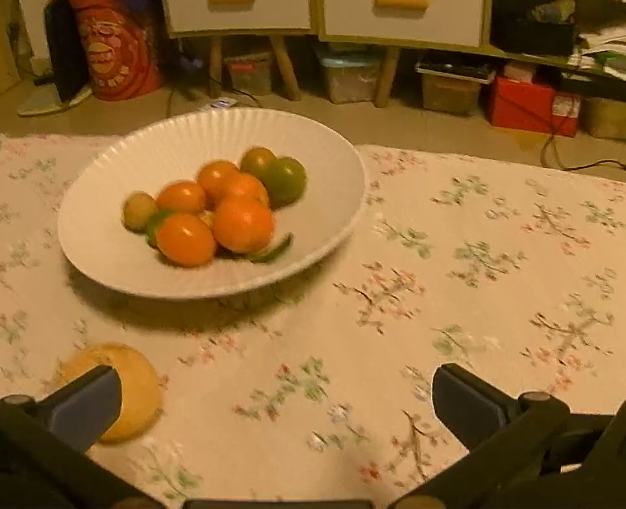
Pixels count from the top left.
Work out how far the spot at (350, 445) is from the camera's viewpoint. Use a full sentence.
The spot at (350, 445) has a depth from the camera of 21.7 cm.
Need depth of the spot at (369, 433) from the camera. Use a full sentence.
From the viewpoint of this photo, the spot at (369, 433) is 22.2 cm away.
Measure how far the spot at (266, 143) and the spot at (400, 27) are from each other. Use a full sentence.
The straight-line distance between the spot at (266, 143) and the spot at (400, 27) is 79.4 cm.
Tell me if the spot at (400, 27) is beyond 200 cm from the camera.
Nope.
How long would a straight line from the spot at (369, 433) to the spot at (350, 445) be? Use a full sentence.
The segment joining the spot at (369, 433) and the spot at (350, 445) has a length of 1.1 cm.
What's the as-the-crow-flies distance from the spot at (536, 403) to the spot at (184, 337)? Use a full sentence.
The spot at (184, 337) lies at a distance from the spot at (536, 403) of about 22.1 cm.
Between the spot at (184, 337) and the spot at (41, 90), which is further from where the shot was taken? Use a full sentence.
In terms of distance to the camera, between the spot at (41, 90) and the spot at (184, 337) the larger belongs to the spot at (41, 90).
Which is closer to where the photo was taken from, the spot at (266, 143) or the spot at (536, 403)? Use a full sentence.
In this photo, of the spot at (266, 143) and the spot at (536, 403), the one closer to the camera is the spot at (536, 403).
